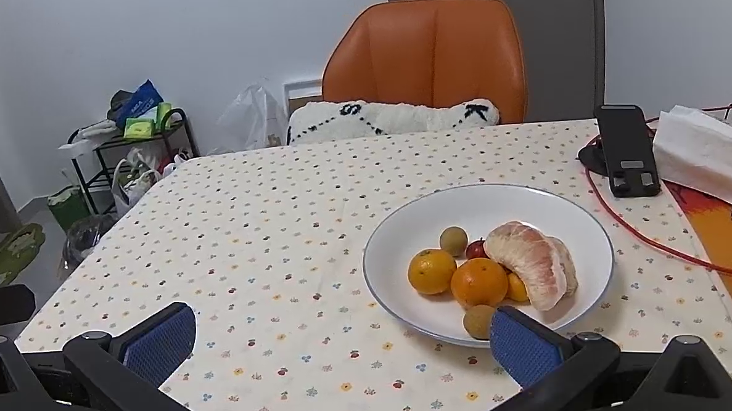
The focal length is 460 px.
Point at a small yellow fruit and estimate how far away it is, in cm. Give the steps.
Pixel: (431, 270)
Opposite edges: (423, 293), (439, 250)
Apparent size = sqrt((439 - 423)^2 + (293 - 250)^2) = 46 px
Physical size ≈ 3.7 cm
Depth = focal length * physical size / apparent size = 460 * 3.7 / 46 = 37.0 cm
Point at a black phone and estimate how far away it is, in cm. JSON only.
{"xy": [626, 139], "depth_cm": 45.7}
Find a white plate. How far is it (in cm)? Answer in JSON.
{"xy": [414, 228], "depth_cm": 42.6}
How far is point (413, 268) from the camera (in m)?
0.363
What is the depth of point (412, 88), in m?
1.001
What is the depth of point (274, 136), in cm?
183.8
